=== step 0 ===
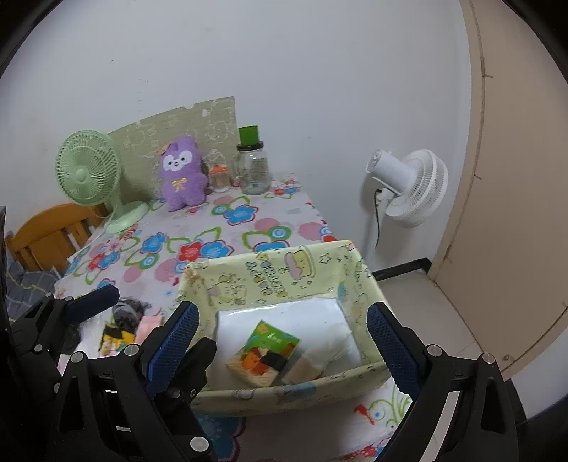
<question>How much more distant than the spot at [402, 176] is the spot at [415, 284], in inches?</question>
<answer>23.0 inches.</answer>
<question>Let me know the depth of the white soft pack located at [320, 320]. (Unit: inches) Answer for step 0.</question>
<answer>10.6 inches.</answer>
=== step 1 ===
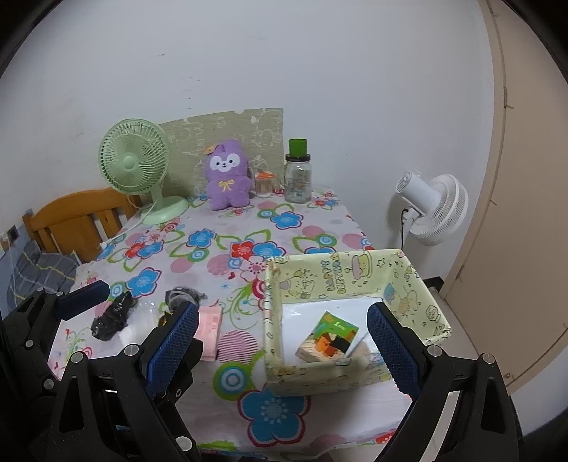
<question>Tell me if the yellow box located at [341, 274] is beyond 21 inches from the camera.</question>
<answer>No.</answer>
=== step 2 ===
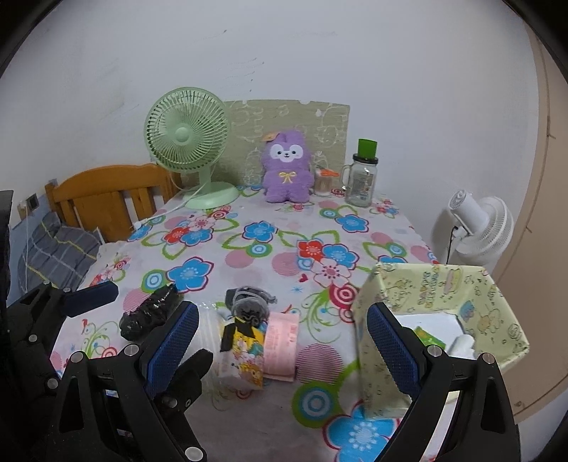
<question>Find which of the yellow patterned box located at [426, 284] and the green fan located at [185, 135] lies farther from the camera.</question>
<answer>The green fan.</answer>
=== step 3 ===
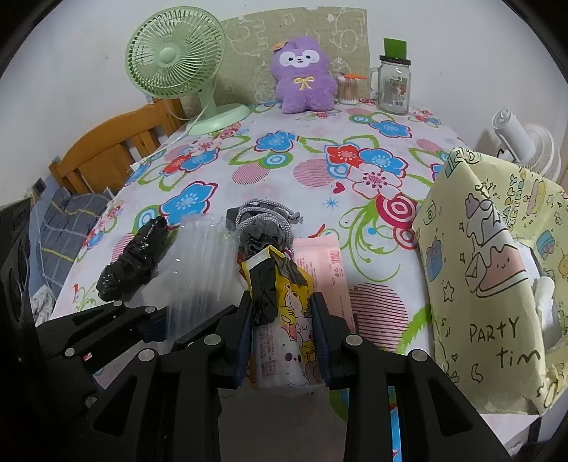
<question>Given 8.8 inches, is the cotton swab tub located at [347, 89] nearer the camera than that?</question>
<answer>No.</answer>
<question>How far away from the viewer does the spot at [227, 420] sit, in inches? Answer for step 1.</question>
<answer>7.5 inches.</answer>
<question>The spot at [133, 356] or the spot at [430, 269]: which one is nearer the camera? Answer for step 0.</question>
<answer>The spot at [133, 356].</answer>
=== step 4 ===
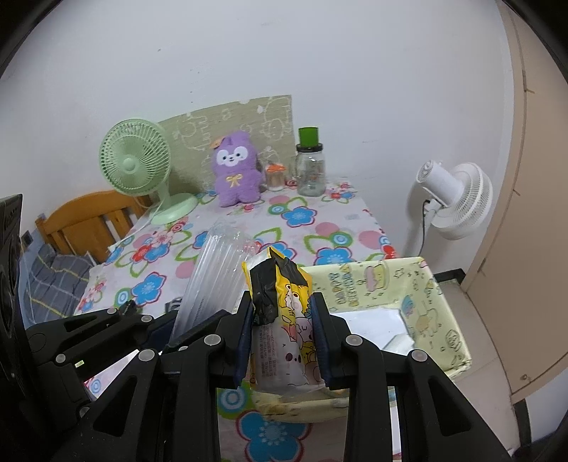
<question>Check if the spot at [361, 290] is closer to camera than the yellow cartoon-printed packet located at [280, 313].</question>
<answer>No.</answer>
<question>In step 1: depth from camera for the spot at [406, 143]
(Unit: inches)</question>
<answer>27.2 inches.</answer>
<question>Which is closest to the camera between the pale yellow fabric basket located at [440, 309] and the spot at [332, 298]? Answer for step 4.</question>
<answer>The pale yellow fabric basket located at [440, 309].</answer>
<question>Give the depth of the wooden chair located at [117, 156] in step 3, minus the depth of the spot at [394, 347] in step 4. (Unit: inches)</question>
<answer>16.0 inches.</answer>
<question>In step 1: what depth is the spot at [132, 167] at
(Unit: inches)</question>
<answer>17.3 inches.</answer>
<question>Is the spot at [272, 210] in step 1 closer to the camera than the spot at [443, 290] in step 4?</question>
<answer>Yes.</answer>
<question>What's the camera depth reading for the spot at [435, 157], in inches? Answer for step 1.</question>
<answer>28.4 inches.</answer>
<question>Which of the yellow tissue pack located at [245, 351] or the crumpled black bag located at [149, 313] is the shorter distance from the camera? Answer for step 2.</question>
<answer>The yellow tissue pack.</answer>
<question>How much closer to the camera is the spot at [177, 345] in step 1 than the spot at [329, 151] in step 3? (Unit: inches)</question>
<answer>8.5 inches.</answer>
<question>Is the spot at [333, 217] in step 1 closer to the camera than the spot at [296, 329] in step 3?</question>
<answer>No.</answer>
